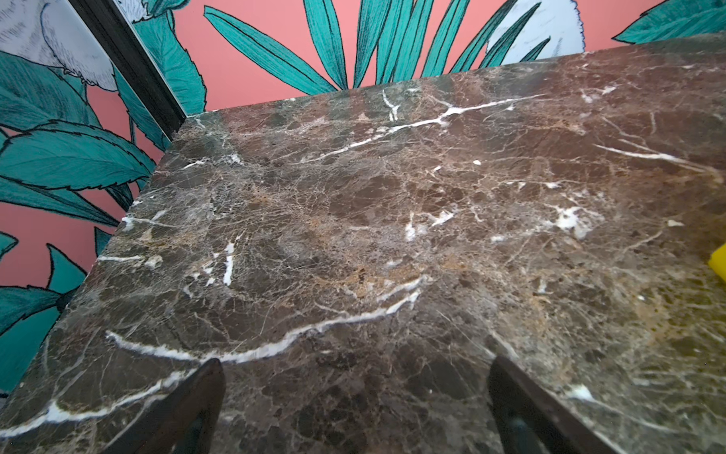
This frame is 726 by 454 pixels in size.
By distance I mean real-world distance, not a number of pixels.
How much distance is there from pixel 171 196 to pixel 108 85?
183 millimetres

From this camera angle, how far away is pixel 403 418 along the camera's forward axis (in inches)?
5.58

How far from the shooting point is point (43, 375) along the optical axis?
17.8cm

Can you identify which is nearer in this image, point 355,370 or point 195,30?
point 355,370

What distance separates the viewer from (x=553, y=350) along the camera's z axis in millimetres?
152

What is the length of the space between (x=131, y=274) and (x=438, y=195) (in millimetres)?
263

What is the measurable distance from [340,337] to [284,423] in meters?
0.050

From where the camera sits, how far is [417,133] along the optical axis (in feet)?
0.925

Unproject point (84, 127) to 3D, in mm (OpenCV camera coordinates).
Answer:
(-309, -103, 287)

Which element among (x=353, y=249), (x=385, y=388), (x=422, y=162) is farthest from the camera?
(x=422, y=162)

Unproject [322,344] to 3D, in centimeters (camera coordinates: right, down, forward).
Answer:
(-2.5, 6.8, 16.8)

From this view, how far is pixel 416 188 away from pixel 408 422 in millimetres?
160

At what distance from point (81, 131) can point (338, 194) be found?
0.297 metres

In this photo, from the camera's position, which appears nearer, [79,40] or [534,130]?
[534,130]

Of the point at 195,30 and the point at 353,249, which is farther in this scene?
the point at 195,30

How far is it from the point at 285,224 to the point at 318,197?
0.038 m

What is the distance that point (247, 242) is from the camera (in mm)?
223

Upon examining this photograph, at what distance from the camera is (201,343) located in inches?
6.98

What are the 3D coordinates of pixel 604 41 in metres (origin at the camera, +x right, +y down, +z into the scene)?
(0.327, -0.235, 0.364)

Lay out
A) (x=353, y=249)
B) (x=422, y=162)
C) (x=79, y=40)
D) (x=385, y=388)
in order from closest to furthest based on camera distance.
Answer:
(x=385, y=388) < (x=353, y=249) < (x=422, y=162) < (x=79, y=40)

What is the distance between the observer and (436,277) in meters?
0.185

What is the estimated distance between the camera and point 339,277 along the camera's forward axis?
0.637ft

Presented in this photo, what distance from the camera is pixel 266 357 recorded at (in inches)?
6.60
